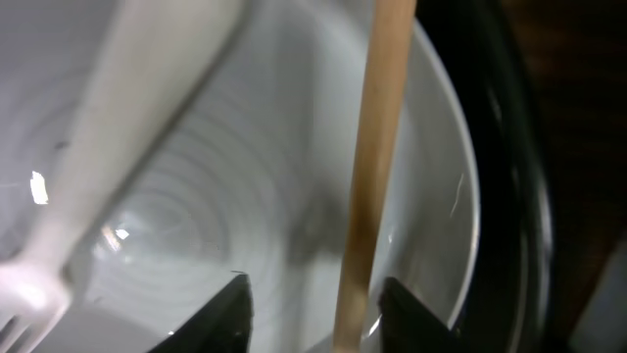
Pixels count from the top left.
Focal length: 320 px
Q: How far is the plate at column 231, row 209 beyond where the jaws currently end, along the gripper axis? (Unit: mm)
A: 19 mm
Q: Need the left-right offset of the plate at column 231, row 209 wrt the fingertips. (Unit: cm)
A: Left by 2.6 cm
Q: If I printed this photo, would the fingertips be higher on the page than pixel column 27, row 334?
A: Yes
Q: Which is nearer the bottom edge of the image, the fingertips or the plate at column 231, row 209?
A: The fingertips
